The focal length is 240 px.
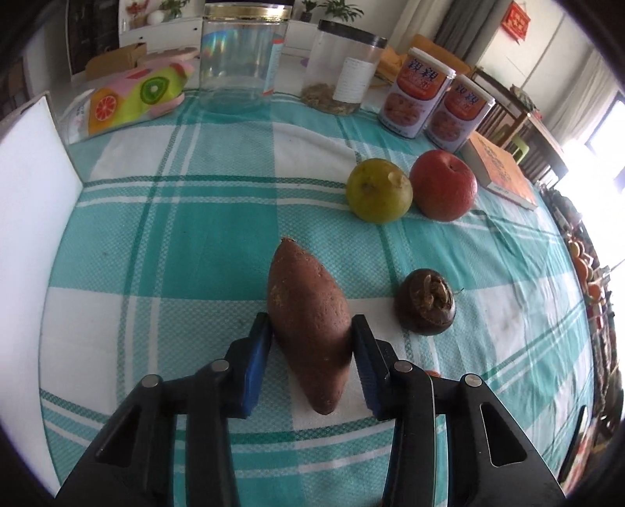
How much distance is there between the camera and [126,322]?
10.7 cm

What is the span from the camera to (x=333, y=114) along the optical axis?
0.255 meters

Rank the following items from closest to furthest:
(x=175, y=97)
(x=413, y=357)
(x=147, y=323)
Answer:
(x=147, y=323) < (x=413, y=357) < (x=175, y=97)

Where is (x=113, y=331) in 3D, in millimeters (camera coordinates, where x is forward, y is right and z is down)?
(101, -114, 43)

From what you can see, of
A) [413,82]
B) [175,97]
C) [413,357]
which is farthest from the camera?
[413,82]

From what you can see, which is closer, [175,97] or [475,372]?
[475,372]

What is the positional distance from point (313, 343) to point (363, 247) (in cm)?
9.0

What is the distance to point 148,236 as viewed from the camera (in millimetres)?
134

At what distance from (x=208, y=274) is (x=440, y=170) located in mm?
190

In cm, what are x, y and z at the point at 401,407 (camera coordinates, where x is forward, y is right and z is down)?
(6.2, 2.9, 4.8)

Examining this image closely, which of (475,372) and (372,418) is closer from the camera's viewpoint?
(372,418)

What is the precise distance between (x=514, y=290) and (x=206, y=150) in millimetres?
347

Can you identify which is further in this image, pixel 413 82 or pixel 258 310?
pixel 413 82

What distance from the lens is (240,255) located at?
14.5 centimetres

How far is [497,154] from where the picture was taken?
0.323 meters

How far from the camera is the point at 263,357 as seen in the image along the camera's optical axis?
0.096 meters

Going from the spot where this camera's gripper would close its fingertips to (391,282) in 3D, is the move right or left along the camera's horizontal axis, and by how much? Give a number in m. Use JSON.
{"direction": "right", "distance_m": 0.058}

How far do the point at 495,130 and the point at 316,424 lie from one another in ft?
7.225

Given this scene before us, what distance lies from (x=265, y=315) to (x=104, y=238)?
12.9cm

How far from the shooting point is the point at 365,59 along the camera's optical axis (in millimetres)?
197

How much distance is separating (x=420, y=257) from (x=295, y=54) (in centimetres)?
47.2

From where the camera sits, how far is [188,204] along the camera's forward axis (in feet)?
0.500

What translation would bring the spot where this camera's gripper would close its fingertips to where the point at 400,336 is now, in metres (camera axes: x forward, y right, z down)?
(0.014, 0.060, 0.016)

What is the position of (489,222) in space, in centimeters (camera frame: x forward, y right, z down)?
(24.0, 22.8, -4.6)

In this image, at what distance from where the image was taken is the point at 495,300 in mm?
183

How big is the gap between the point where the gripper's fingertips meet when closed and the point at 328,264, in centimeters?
4.2

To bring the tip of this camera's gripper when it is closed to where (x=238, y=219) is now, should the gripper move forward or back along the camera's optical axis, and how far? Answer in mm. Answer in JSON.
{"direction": "forward", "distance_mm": 25}
